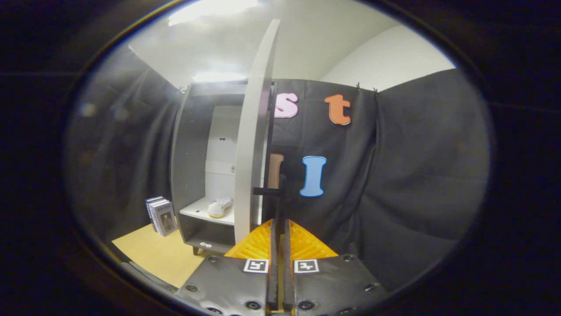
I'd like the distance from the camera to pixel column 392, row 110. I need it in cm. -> 71
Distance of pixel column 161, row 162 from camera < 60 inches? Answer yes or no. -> yes
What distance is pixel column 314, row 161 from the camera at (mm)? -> 902
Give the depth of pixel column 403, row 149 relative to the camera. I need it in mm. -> 627
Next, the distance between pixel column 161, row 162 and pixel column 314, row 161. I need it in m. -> 1.16
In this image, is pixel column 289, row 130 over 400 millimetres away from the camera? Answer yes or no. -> yes
